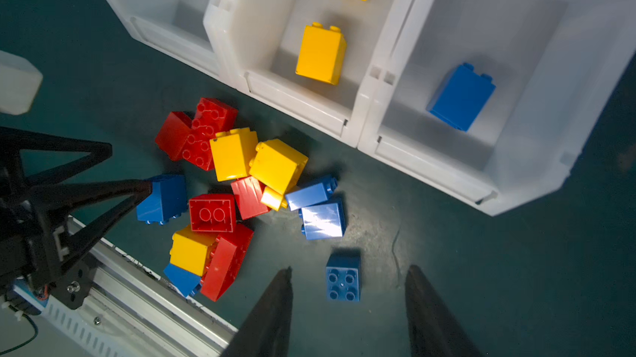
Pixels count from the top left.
Query: Forward gap along the gripper's pointing direction between gripper tips and the blue lego at (465, 91)? Use cm.
Result: Approximately 12.6 cm
Query: Forward gap along the gripper's pointing direction between gripper tips and the yellow lego at (323, 47)? Use cm.
Result: Approximately 15.8 cm
Query: Forward gap along the gripper's pointing direction between gripper tips and the yellow brick at (233, 145)? Use cm.
Result: Approximately 14.9 cm
Query: Forward gap along the gripper's pointing direction between gripper tips and the glossy blue brick at (315, 192)? Use cm.
Result: Approximately 12.1 cm
Query: I'm trying to aim at the blue lego at (465, 91) — tell me the sideways and up/down shift. Use cm.
Result: 9.7 cm to the right, 3.3 cm up
Query: As viewed from the wrist camera, by how much is the yellow lego at (323, 47) above or below the gripper's line? Use cm.
Result: 5.8 cm up
Query: What left-right shift would put the TCP in line with the yellow brick at (233, 145)? Use cm.
Result: 9.9 cm to the left
